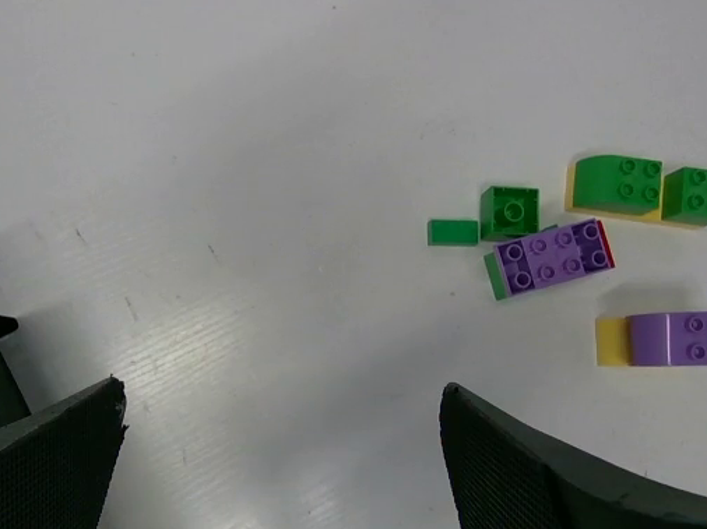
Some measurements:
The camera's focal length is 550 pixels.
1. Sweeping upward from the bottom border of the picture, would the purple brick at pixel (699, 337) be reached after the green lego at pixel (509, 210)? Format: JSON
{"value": "no"}
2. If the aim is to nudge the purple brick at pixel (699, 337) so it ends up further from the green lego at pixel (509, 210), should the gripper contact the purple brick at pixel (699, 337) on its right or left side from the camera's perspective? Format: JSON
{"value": "left"}
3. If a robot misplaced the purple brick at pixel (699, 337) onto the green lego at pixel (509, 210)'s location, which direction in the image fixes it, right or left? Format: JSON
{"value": "right"}
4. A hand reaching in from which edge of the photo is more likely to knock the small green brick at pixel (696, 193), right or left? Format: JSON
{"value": "right"}
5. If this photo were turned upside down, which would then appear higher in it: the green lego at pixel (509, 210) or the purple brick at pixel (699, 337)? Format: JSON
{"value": "the purple brick"}
